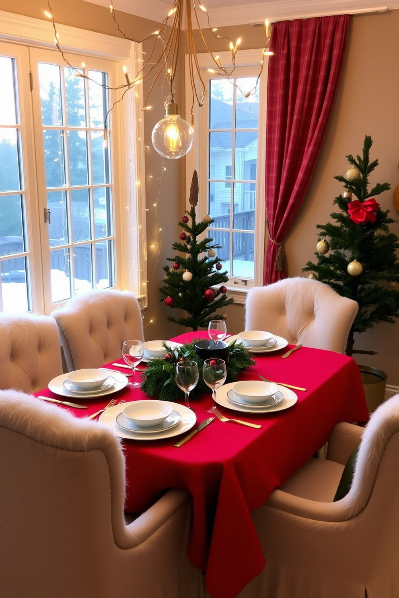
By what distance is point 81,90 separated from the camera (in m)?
3.53

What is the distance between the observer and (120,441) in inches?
65.7

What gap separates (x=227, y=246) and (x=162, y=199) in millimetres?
650

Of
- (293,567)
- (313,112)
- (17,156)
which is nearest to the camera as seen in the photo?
(293,567)

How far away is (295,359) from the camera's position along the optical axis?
8.08ft

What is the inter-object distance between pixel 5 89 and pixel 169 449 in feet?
7.60

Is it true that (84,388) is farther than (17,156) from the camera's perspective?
No

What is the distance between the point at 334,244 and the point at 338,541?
2.16 meters

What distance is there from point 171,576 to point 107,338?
4.40ft

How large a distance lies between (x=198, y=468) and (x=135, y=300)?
1484 mm

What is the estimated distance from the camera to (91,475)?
129 cm

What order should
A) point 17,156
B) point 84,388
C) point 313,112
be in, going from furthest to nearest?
point 313,112, point 17,156, point 84,388

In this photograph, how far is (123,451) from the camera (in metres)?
1.68

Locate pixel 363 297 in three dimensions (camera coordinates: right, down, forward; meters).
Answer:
(1.02, -0.01, 3.48)

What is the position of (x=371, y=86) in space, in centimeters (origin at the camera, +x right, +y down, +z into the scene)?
(112, -138, 362)

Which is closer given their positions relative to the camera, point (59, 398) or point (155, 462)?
point (155, 462)

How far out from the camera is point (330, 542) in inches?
64.3

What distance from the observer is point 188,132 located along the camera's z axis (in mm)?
1950

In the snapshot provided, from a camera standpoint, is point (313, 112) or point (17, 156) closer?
point (17, 156)

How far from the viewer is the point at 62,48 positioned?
3271 millimetres

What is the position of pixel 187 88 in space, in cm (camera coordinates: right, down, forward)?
(-10, -164, 434)

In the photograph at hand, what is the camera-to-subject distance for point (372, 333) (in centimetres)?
386

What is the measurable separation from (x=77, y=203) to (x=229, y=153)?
1.36 m
